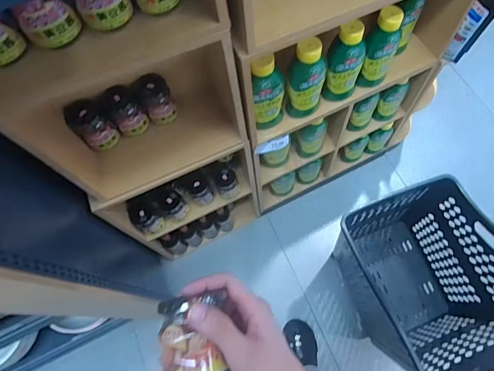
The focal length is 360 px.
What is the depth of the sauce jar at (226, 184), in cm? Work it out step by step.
Edge pixels: (227, 166), (227, 198)
Actual span ≈ 10.0 cm
Span in the image = 198 − 166 = 32 px
Depth = focal length × actual span ÷ span in the image = 360 × 10.0 ÷ 32 = 112.5 cm
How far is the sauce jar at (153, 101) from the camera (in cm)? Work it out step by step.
Edge pixels: (143, 75), (167, 124)
Actual span ≈ 12.5 cm
Span in the image = √((167 − 143)² + (124 − 75)²) = 55 px
Depth = focal length × actual span ÷ span in the image = 360 × 12.5 ÷ 55 = 81.8 cm
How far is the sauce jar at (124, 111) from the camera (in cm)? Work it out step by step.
Edge pixels: (109, 88), (140, 134)
Actual span ≈ 12.8 cm
Span in the image = √((140 − 109)² + (134 − 88)²) = 55 px
Depth = focal length × actual span ÷ span in the image = 360 × 12.8 ÷ 55 = 83.8 cm
